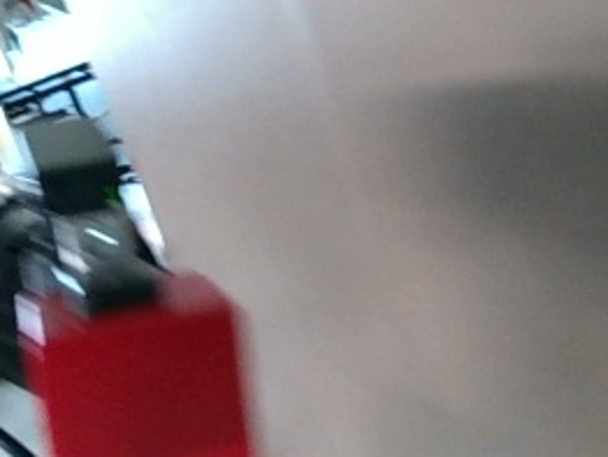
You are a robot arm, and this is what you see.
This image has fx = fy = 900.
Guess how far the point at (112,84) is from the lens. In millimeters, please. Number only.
1228
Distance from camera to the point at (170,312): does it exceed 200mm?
yep
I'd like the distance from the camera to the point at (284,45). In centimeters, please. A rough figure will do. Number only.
73
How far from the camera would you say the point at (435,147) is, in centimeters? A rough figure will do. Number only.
59
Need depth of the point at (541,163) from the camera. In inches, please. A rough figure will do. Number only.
20
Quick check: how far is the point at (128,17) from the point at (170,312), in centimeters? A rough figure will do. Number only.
82
